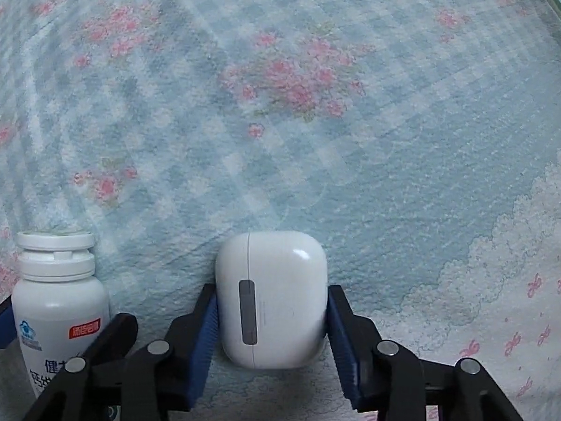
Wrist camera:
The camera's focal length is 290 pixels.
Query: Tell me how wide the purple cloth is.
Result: I can't tell, because I don't see any purple cloth.
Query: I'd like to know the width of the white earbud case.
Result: Edge to edge, the white earbud case spans 43 mm.
